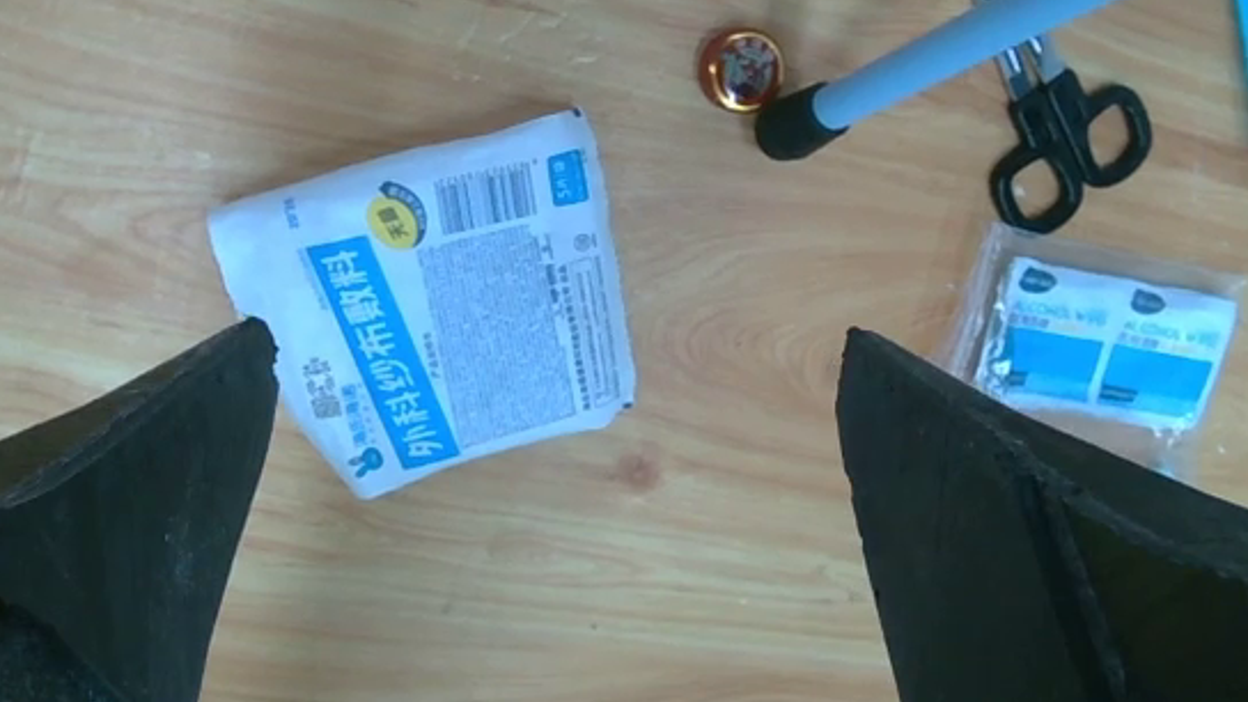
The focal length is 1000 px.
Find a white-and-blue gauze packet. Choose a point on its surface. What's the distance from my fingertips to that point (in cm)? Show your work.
Where the fingertips would meet: pixel (549, 345), depth: about 14.9 cm
White-and-blue gauze packet: pixel (432, 292), depth: about 28.2 cm
Forward = object depth - fingertip depth = 28.2 - 14.9 = 13.3 cm
Right of the fingertips: about -3.5 cm
Down from the fingertips: about 0.1 cm
Total distance = sqrt(forward^2 + right^2 + down^2) = sqrt(13.3^2 + (-3.5)^2 + 0.1^2) = 13.8 cm
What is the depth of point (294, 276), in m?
0.27
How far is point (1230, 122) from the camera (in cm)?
35.2
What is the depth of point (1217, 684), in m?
0.06
